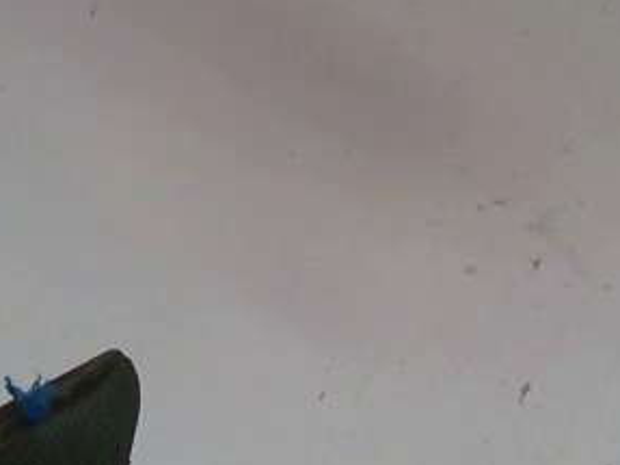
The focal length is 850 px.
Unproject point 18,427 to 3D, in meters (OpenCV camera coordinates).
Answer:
(-0.038, 0.025, 0.114)

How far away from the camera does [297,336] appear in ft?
1.259

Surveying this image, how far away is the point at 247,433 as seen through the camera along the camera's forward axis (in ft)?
1.215

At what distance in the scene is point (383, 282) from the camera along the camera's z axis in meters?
0.395

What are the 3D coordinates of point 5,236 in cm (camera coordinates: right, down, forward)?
(-12.8, 0.2, 37.6)

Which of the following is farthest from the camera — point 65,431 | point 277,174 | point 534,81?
point 534,81

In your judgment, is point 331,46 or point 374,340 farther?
point 331,46

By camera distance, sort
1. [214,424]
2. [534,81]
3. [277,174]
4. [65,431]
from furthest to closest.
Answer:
[534,81] > [277,174] > [214,424] > [65,431]

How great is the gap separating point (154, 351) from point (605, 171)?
240 millimetres

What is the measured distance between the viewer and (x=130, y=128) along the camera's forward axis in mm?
395

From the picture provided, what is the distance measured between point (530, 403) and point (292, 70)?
0.195m

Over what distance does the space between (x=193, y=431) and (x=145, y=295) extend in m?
0.062

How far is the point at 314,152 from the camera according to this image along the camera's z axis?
0.406 metres

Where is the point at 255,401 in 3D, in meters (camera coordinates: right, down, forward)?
(-0.023, 0.074, 0.374)

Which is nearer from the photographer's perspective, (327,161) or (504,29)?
(327,161)

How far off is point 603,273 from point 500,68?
117mm

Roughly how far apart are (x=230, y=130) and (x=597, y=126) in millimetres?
189

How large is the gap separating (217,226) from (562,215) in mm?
170

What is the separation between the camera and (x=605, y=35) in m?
0.446

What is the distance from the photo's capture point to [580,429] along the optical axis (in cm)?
39.2

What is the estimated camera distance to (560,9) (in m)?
0.446

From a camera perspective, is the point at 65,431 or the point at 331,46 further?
the point at 331,46

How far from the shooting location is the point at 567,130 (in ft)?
1.408
